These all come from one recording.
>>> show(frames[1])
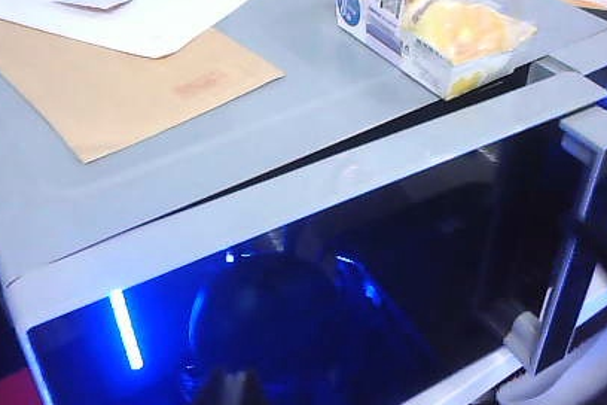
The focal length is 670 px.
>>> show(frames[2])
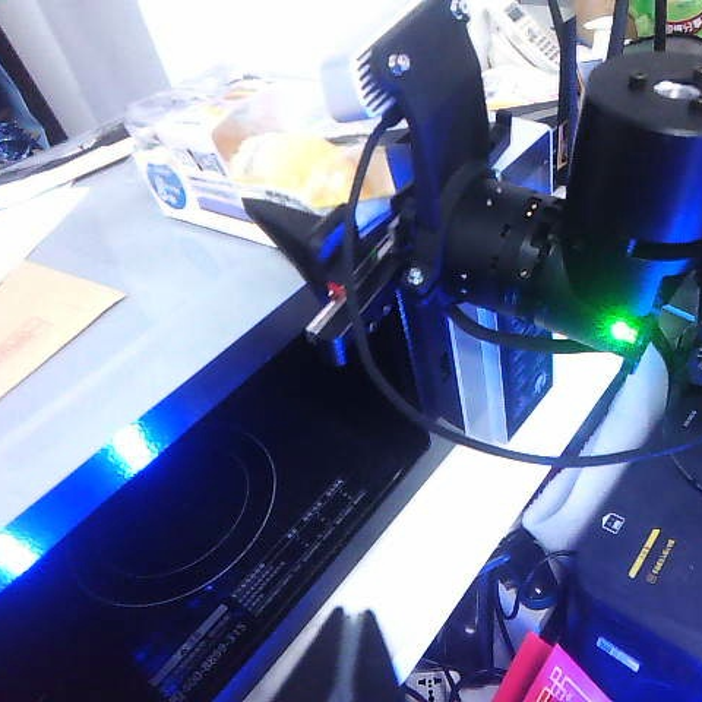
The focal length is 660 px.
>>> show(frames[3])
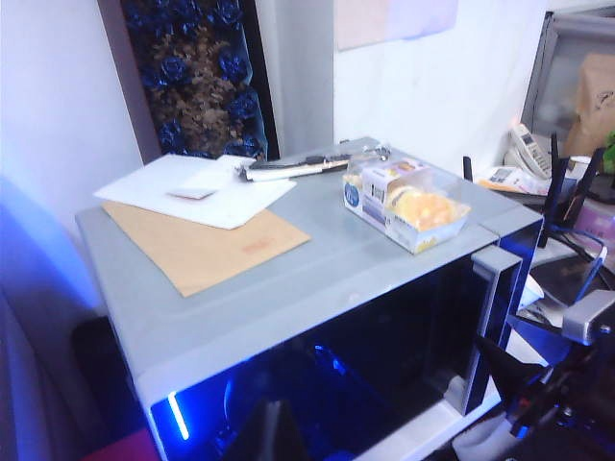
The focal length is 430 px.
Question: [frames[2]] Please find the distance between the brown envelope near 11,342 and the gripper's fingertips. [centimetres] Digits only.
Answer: 30.0

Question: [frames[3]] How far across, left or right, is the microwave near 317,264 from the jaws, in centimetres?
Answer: 0.8 to the right

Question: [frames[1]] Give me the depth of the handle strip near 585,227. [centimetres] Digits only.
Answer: 44.5

